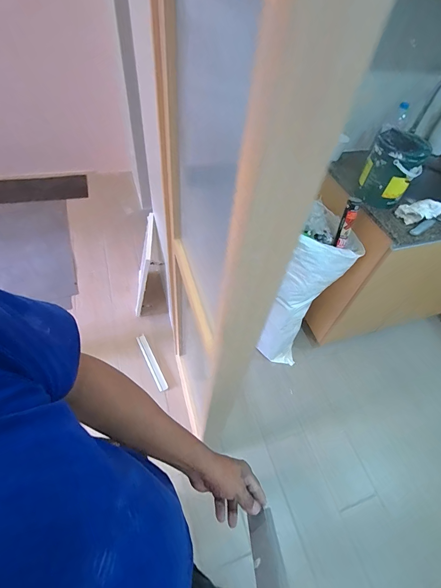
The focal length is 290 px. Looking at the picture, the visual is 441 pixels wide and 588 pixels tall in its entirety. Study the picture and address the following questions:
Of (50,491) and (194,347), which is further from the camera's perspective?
(194,347)

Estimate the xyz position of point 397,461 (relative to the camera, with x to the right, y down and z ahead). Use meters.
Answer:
(0.791, 0.745, 1.311)

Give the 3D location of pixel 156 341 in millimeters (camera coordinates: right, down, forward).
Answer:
(-368, 273, 1706)

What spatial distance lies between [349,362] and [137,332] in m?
1.157

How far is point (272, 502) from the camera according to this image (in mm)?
1330

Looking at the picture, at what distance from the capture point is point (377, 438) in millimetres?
1381

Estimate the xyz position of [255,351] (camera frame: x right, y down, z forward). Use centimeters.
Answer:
(19.3, 31.8, 161.9)

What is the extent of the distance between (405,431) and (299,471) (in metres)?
0.518

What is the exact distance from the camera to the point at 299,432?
4.747 feet

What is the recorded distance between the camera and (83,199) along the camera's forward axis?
90.36 inches

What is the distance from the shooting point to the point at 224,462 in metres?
0.496

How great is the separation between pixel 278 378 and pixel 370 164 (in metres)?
1.117

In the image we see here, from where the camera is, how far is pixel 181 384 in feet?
4.938

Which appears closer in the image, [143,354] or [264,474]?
[264,474]

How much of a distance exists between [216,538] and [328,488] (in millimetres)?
537

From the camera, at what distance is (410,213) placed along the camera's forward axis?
1.022 meters

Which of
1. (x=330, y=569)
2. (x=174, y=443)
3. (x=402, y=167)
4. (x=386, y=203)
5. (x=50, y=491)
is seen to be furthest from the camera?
(x=330, y=569)

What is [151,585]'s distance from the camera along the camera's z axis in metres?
0.256

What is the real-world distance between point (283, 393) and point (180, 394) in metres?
0.540

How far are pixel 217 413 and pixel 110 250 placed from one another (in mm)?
1251

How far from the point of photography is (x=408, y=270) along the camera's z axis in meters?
1.619

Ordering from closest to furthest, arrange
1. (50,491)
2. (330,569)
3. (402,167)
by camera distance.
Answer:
(50,491) < (402,167) < (330,569)
